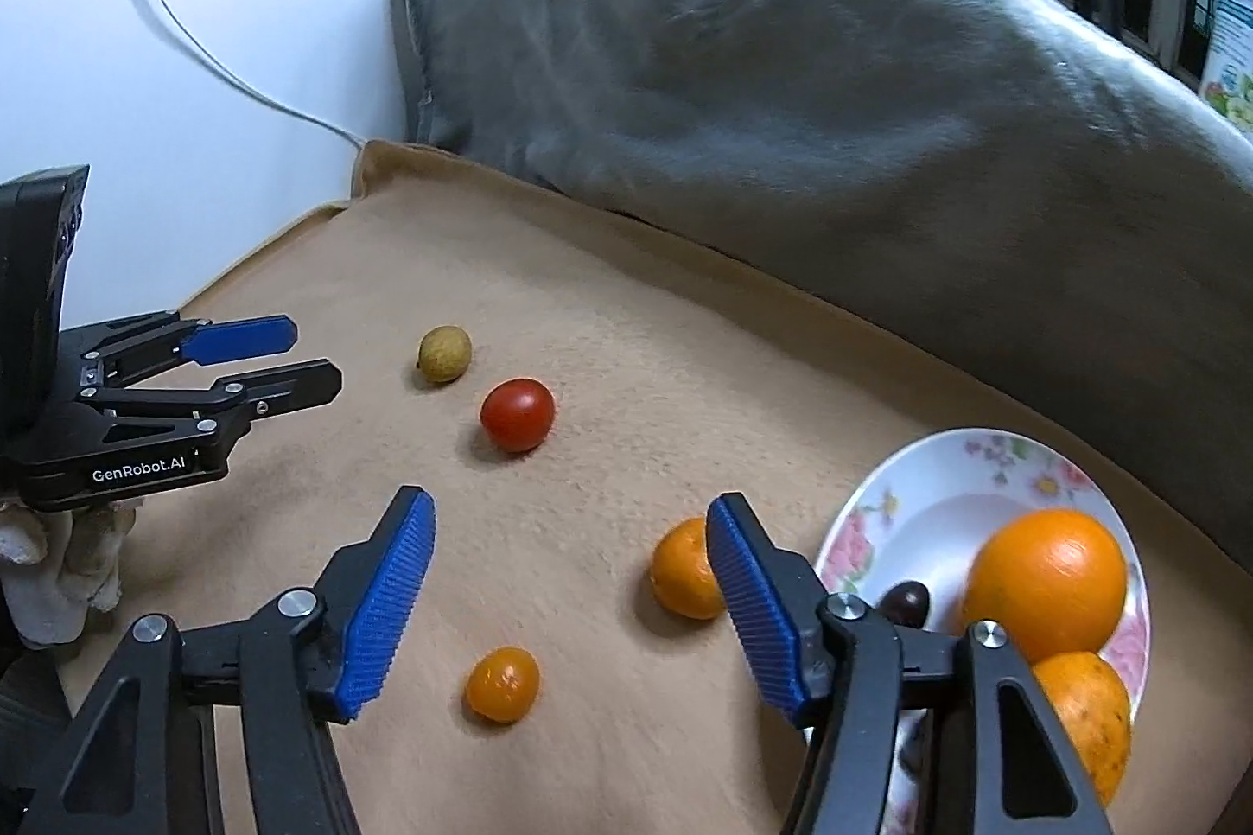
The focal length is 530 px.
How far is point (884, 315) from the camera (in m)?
0.221
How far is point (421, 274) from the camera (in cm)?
33.1
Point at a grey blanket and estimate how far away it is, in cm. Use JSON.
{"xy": [886, 124], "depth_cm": 17.0}
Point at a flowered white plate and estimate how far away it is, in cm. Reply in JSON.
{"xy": [919, 518], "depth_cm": 17.2}
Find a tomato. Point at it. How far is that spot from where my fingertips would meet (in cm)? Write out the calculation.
Where the fingertips would meet: at (569, 511), depth: about 12.9 cm
Tomato: at (516, 412), depth: about 22.5 cm
Forward = object depth - fingertip depth = 22.5 - 12.9 = 9.6 cm
Right of the fingertips: about -2.2 cm
Down from the fingertips: about -1.6 cm
Straight-line distance = sqrt(forward^2 + right^2 + down^2) = sqrt(9.6^2 + (-2.2)^2 + (-1.6)^2) = 10.0 cm
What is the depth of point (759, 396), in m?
0.238
